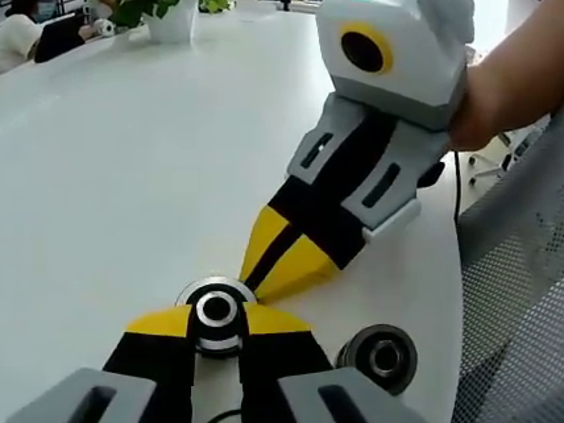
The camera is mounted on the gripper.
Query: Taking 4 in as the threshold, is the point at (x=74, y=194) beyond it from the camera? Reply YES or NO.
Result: YES
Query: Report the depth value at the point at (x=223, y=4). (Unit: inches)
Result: Estimated at 20.8 in.
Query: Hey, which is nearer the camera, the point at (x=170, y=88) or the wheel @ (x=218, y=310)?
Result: The wheel @ (x=218, y=310) sits closer.
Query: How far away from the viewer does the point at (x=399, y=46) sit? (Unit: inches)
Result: Close to 3.8 in.
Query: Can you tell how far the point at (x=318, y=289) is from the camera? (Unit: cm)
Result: Approximately 16.5 cm.
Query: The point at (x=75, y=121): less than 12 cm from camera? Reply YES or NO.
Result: NO
